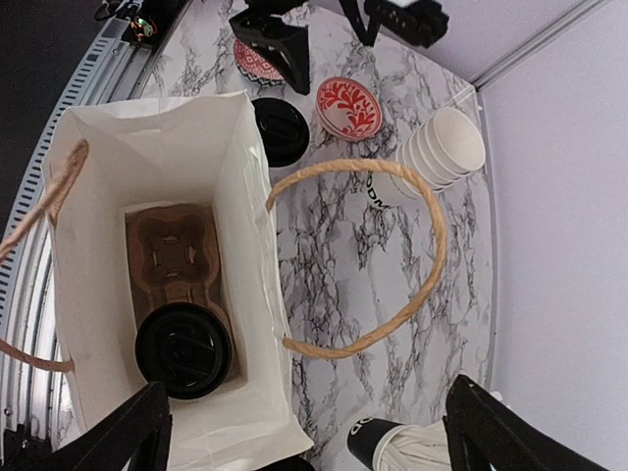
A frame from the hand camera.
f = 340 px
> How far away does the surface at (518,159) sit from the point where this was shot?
0.644 m.
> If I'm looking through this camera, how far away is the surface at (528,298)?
0.553 m.
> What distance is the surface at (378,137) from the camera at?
0.581 m.
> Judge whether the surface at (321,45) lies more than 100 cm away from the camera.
No.
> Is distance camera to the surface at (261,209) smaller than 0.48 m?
Yes.
